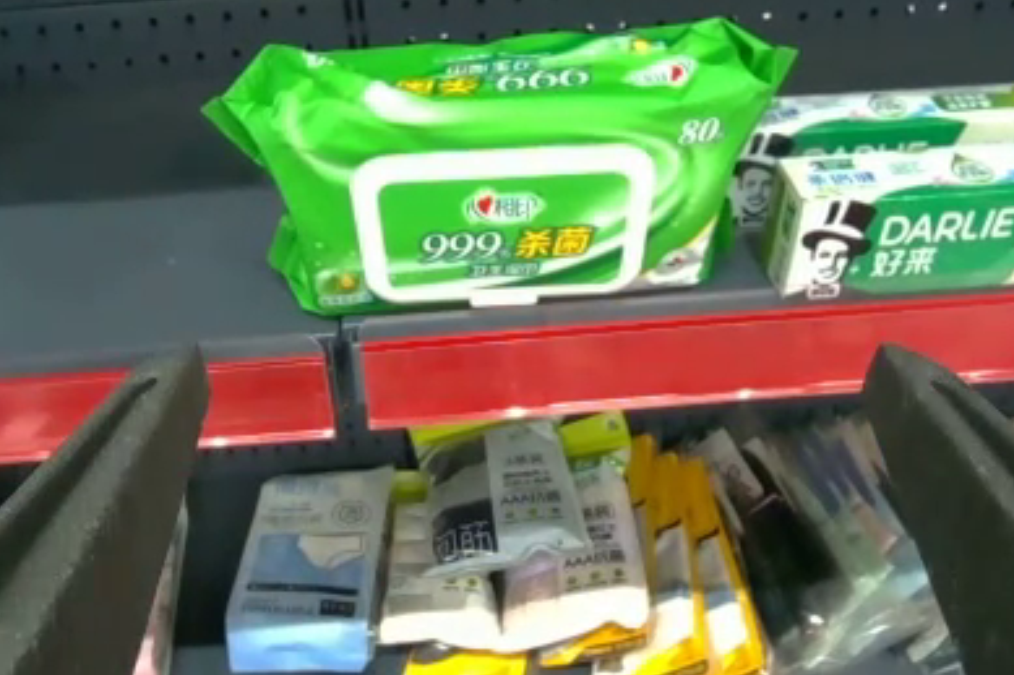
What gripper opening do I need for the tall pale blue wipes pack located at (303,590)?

My estimate is 12 cm.

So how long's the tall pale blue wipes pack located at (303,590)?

I'd put the tall pale blue wipes pack located at (303,590) at 17 cm.

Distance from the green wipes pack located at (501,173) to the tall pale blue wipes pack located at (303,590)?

Looks like 49 cm.

